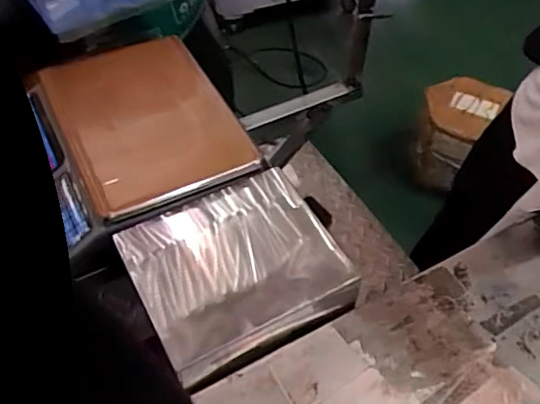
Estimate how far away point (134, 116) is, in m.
0.75
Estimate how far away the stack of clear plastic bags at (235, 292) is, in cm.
67.8
